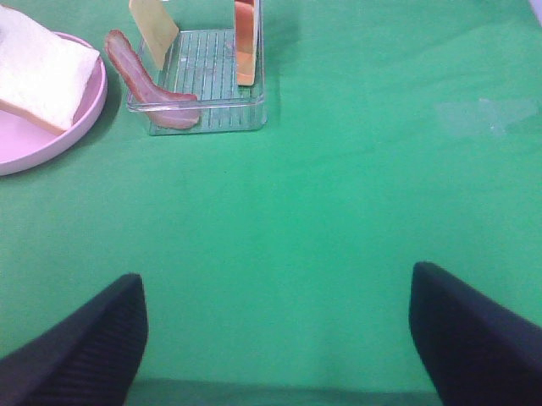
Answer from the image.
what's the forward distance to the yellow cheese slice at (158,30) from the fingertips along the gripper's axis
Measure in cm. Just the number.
41.2

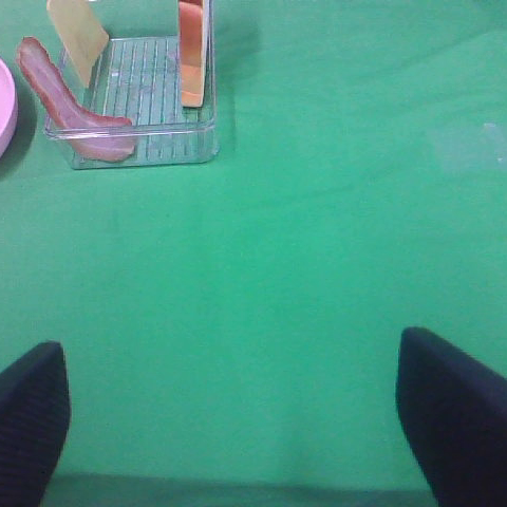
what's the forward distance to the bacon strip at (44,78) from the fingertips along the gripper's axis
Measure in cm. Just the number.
31.0

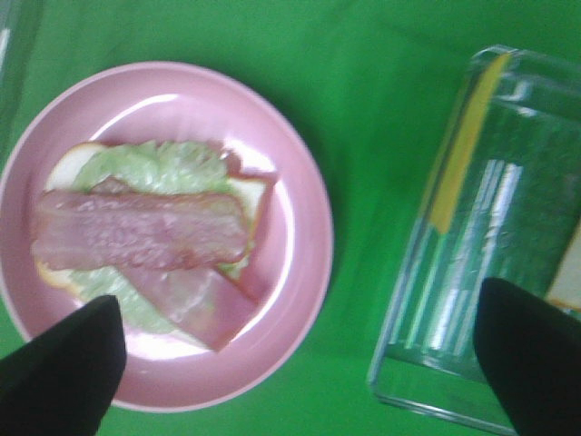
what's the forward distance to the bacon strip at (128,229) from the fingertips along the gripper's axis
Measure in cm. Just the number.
14.9

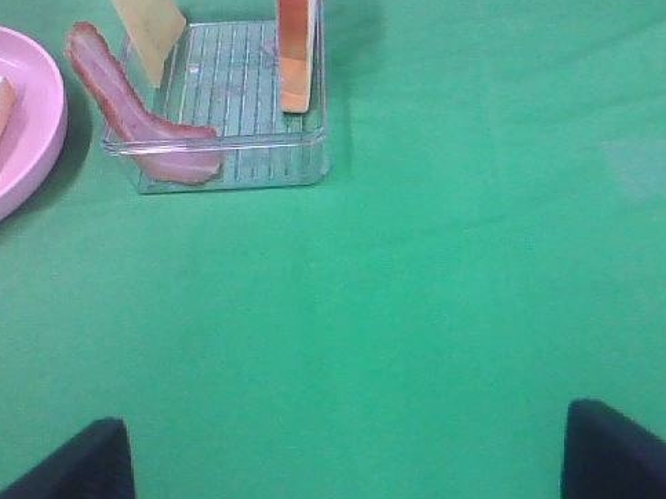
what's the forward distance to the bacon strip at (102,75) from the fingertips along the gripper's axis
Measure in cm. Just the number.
31.0

